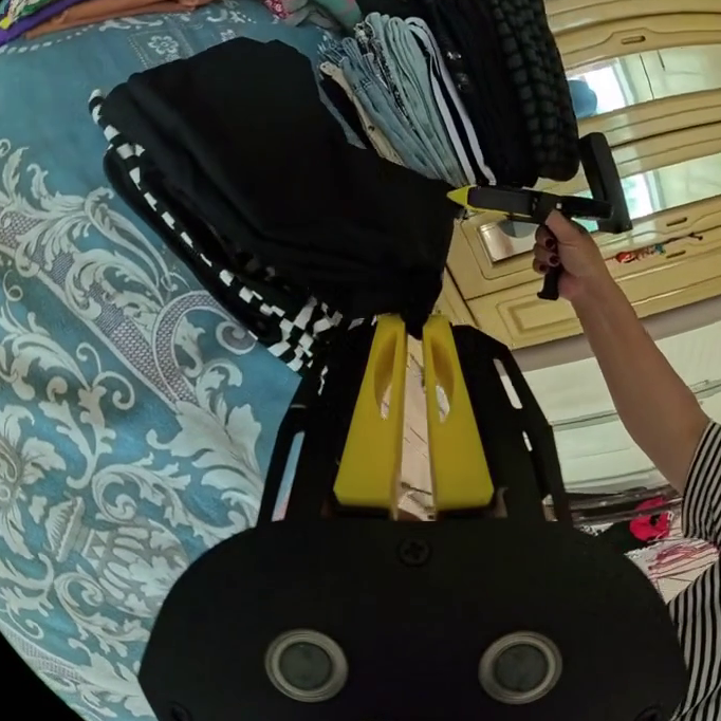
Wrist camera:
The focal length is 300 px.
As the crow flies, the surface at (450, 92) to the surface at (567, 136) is 11.2 inches.
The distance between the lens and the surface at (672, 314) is 43.2 inches.
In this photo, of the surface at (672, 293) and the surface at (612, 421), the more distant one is the surface at (612, 421).
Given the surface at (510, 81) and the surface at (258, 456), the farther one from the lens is the surface at (510, 81).
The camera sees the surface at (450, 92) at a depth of 17.6 inches.
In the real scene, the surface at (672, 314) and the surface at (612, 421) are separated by 42.7 inches, point to point.
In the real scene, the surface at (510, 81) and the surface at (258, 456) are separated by 30.9 inches, point to point.
